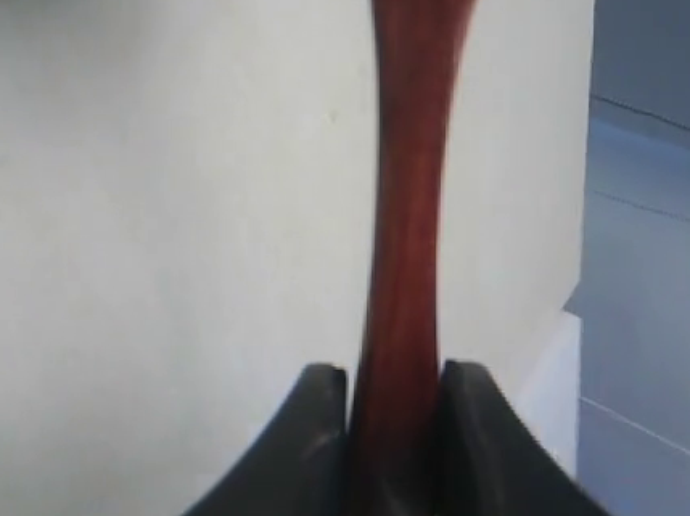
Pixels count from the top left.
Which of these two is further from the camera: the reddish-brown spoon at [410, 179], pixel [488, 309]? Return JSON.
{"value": "pixel [488, 309]"}
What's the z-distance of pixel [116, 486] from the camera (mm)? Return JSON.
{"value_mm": 275}
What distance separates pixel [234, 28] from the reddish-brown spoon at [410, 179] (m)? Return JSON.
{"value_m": 0.157}
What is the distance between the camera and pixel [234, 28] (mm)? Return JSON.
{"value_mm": 235}
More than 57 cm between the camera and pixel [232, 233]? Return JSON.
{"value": false}
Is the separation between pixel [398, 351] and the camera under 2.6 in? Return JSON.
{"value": false}
